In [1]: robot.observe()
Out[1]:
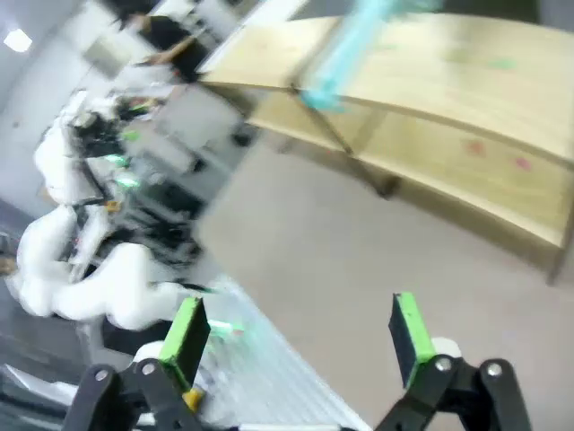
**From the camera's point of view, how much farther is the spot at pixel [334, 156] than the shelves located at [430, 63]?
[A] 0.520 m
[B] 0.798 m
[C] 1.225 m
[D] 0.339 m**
[A]

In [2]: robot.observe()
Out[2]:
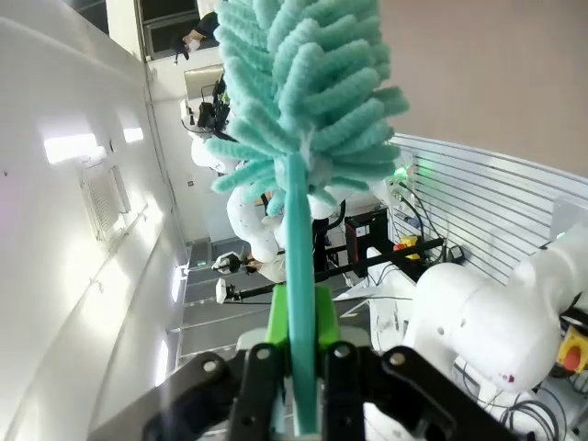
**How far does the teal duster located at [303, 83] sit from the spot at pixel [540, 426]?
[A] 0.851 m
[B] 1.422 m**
[A]

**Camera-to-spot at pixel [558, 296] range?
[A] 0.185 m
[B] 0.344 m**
[B]

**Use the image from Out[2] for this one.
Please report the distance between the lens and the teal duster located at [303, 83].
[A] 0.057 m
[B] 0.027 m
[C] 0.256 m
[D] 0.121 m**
[D]

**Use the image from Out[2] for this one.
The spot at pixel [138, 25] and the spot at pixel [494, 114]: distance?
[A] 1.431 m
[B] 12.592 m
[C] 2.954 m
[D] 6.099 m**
[D]

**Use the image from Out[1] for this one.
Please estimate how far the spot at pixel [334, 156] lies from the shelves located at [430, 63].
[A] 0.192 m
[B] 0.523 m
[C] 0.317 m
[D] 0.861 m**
[B]

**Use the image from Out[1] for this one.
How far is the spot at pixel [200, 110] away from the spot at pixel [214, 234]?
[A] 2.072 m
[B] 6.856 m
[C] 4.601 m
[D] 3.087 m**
[D]

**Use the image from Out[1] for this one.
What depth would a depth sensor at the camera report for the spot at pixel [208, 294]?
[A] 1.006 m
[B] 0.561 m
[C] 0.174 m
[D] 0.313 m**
[A]

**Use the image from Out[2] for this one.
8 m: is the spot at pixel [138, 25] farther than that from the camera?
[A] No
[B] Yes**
[A]

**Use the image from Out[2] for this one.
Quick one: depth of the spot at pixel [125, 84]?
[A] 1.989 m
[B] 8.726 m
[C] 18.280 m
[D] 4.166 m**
[D]

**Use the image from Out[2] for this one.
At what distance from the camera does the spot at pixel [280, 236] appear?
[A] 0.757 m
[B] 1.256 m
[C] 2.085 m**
[B]

